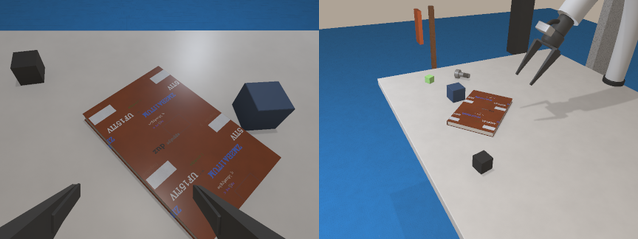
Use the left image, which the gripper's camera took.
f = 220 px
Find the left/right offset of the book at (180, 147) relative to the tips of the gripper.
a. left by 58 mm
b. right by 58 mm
b.
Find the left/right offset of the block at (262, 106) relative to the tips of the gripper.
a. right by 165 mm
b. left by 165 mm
a.
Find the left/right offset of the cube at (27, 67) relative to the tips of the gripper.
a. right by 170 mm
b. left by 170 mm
b.
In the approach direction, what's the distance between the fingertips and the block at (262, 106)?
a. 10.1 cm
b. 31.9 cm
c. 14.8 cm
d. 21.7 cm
c.
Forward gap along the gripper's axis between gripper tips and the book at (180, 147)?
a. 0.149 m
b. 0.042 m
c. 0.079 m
a.
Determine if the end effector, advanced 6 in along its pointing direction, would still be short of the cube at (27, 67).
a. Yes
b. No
a.
